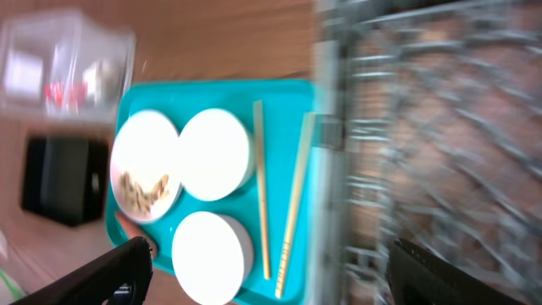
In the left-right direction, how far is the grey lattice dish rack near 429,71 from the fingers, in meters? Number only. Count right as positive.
+0.167
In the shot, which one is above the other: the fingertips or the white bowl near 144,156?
the white bowl near 144,156
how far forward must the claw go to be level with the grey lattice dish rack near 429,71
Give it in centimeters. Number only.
22.4
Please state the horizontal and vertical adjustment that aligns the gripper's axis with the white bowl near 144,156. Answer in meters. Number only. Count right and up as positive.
(-0.223, -0.139)
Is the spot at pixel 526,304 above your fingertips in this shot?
no
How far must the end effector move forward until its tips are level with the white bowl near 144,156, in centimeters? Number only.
36.5
